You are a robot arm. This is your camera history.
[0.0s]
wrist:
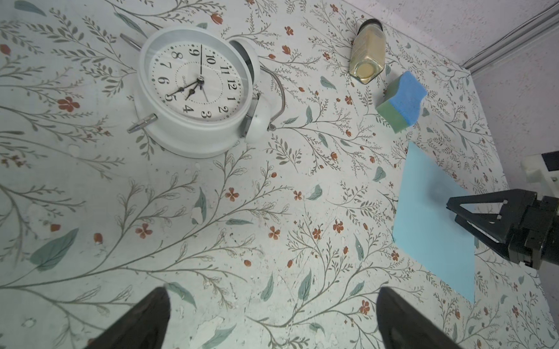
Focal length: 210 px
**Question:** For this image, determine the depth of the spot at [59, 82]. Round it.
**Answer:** 19 cm

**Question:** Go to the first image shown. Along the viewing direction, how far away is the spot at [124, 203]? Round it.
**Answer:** 19 cm

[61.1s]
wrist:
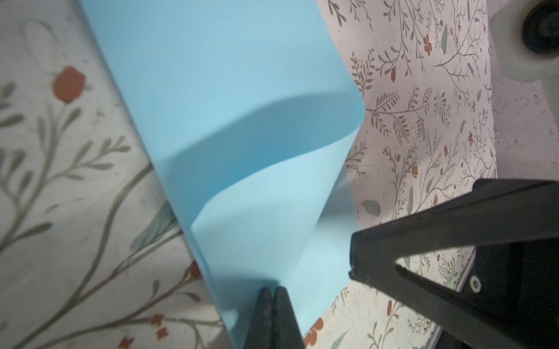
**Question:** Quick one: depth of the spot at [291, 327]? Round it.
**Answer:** 7 cm

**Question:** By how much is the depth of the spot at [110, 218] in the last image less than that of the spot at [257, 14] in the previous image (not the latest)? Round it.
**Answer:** 26 cm

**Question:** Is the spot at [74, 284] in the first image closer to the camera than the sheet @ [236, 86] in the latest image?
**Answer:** no

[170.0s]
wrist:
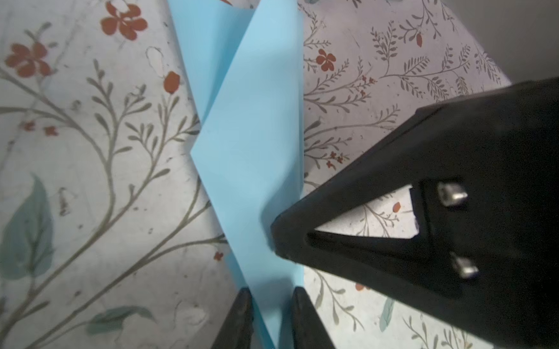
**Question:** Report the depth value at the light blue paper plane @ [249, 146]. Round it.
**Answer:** 10 cm

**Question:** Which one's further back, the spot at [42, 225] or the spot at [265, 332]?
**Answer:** the spot at [265, 332]

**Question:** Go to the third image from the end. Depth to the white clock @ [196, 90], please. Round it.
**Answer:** 20 cm

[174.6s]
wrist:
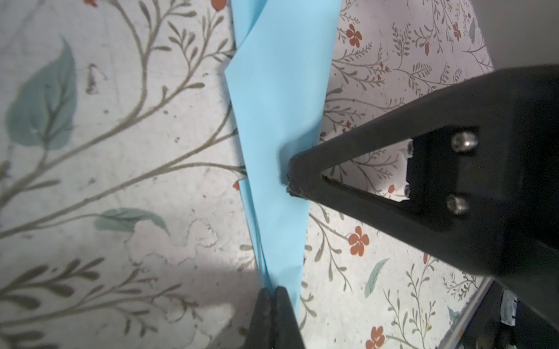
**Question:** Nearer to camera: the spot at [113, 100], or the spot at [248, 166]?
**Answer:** the spot at [113, 100]

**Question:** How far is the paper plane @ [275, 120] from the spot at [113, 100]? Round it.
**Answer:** 6 cm

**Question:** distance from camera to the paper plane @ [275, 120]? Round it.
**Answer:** 10 cm

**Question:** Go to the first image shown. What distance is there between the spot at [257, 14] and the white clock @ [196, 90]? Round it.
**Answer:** 21 cm

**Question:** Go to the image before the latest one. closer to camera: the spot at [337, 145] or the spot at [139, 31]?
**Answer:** the spot at [139, 31]

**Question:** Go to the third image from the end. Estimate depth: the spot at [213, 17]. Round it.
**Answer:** 8 cm

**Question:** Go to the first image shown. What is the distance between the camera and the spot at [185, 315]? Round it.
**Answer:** 18 cm

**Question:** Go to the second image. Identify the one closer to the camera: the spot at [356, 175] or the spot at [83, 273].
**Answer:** the spot at [83, 273]

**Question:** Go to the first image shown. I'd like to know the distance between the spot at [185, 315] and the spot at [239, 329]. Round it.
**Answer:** 5 cm

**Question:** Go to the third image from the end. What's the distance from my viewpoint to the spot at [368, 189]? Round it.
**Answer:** 15 cm

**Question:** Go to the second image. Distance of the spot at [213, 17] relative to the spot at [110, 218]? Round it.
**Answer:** 7 cm

